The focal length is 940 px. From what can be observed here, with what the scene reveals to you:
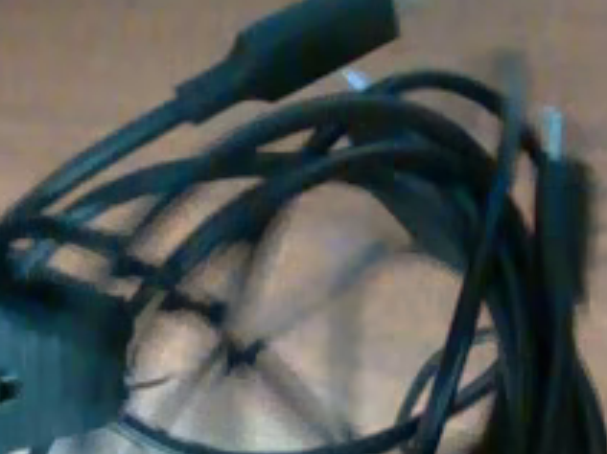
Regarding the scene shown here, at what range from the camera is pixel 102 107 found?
497 millimetres

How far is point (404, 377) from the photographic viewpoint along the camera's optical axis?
0.341 m

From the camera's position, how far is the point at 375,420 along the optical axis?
1.127 feet

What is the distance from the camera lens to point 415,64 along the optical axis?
0.378 m

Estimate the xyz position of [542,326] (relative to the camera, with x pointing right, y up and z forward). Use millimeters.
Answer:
(44, -18, 173)

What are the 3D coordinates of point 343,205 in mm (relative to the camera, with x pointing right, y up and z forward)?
(16, 9, 380)

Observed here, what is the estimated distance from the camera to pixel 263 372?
1.253ft

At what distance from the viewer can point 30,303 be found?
142 mm

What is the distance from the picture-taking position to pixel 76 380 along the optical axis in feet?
0.474

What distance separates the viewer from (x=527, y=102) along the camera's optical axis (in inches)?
13.45

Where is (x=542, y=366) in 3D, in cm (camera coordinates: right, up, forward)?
(4.4, -2.6, 17.2)

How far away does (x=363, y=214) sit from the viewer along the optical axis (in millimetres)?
373
